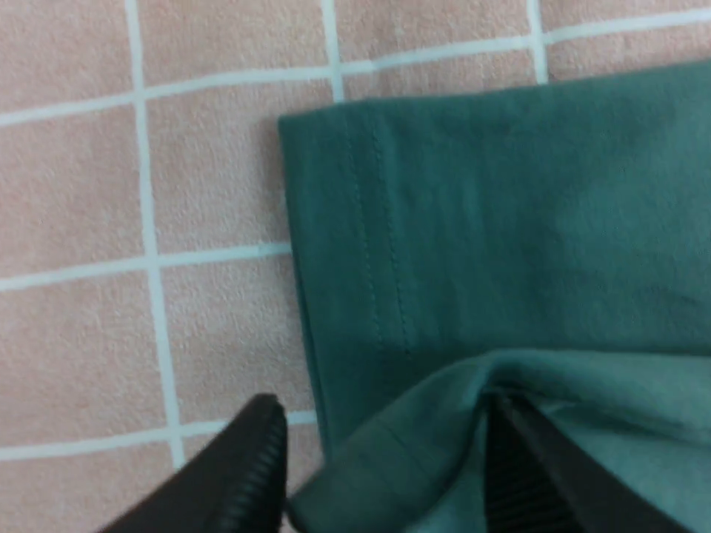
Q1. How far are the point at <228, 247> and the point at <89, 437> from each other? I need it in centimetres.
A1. ~5.7 cm

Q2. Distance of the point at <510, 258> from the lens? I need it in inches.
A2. ~5.7 in

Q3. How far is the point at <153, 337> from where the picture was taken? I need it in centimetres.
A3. ~16.5 cm

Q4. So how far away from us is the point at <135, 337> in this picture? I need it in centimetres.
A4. ~16.5 cm

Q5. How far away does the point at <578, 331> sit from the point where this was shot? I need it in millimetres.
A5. ~142 mm

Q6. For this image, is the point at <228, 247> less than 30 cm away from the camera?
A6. yes

